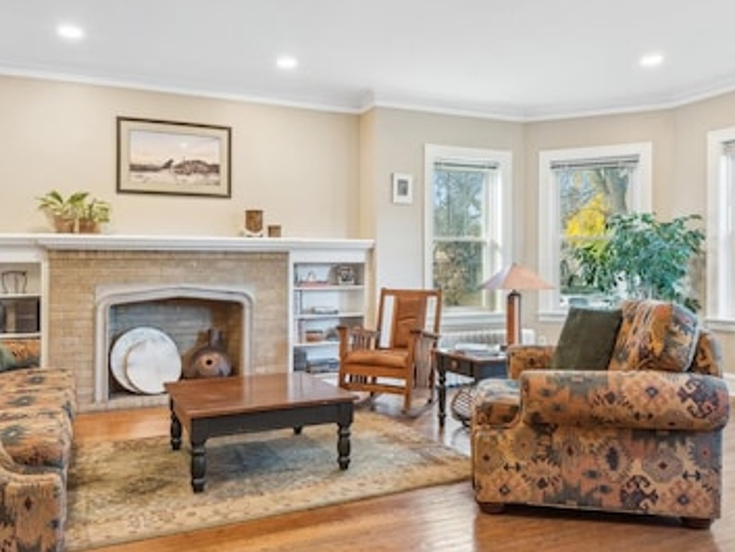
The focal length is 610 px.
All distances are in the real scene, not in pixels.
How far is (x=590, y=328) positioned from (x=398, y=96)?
3287 millimetres

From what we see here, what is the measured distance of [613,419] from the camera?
2.60 metres

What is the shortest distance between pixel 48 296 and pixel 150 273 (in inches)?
30.2

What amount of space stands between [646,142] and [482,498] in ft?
14.3

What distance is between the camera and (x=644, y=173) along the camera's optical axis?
5.87m

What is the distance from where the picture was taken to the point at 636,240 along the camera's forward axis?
532 cm

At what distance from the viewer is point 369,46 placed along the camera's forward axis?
4515 millimetres

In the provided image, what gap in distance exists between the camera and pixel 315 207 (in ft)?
19.0

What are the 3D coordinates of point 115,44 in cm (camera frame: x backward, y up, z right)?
(-439, 167, -183)

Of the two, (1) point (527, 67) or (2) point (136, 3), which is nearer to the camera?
(2) point (136, 3)

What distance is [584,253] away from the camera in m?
5.80

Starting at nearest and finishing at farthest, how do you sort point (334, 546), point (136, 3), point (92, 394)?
point (334, 546) < point (136, 3) < point (92, 394)

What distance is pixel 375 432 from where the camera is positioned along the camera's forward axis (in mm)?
4039

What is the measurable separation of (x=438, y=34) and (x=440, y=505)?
309cm

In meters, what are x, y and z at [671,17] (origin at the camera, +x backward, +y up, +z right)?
(-4.08, 1.67, 1.95)

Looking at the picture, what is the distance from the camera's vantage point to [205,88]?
208 inches

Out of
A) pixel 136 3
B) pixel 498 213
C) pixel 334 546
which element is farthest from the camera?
pixel 498 213

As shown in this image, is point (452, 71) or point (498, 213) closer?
point (452, 71)

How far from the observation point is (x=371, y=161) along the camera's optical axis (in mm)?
5728

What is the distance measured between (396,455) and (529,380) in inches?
46.9

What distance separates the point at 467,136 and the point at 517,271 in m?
1.96

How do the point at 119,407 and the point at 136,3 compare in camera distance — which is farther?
the point at 119,407

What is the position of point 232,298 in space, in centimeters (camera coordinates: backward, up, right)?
(-520, -20, -117)
